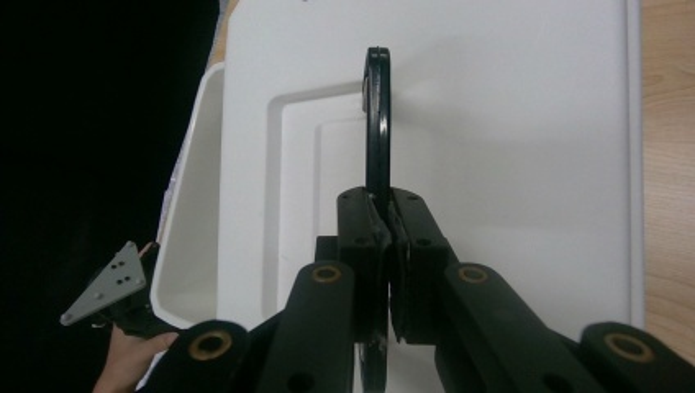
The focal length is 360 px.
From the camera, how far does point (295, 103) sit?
0.570 ft

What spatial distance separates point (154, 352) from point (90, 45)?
38.59 inches

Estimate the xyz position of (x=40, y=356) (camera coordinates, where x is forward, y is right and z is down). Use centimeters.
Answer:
(98.3, -85.0, 44.2)

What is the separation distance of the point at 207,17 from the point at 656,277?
1.455 meters

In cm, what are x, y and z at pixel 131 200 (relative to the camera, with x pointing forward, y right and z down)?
(116.1, -70.3, 1.0)

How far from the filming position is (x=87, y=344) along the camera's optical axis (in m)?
1.089

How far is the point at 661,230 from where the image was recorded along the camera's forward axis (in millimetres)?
246

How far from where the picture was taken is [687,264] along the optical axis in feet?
0.776

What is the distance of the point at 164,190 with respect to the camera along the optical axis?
125.9cm

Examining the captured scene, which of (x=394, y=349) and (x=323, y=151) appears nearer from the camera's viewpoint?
(x=394, y=349)

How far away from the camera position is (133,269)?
358 mm

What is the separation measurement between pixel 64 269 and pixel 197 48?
2.741ft

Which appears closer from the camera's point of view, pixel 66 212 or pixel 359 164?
pixel 359 164

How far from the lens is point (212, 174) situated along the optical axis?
1.169ft

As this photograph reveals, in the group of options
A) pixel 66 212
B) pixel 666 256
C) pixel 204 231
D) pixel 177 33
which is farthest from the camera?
pixel 177 33

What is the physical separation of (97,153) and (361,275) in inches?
48.23

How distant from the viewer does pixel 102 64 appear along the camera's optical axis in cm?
101.6
